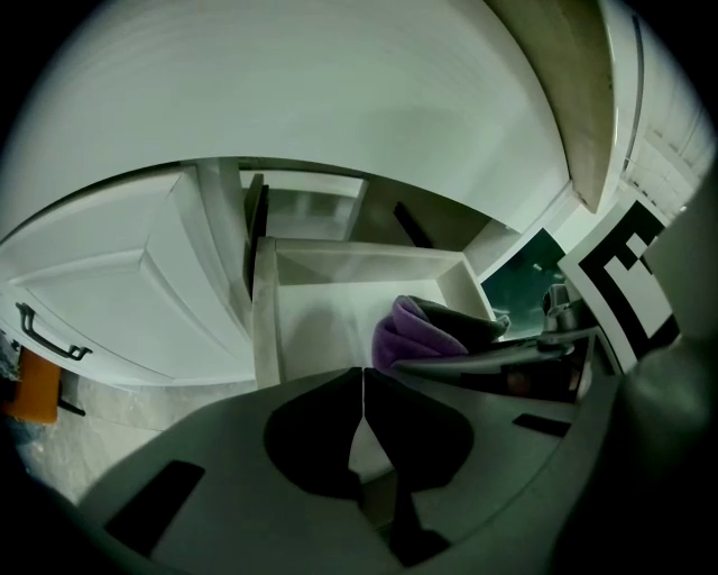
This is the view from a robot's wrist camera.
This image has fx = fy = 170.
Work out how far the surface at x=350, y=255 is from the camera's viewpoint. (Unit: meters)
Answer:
0.151 meters
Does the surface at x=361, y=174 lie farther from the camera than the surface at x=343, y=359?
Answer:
Yes
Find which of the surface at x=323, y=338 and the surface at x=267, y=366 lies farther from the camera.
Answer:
The surface at x=323, y=338
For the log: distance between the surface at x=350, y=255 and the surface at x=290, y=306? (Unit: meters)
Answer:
0.076 meters
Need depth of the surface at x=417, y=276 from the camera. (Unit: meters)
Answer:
0.229 meters
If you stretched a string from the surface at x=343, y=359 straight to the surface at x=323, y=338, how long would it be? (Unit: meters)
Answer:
0.028 meters
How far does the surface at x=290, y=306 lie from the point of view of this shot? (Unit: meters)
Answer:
0.157 meters
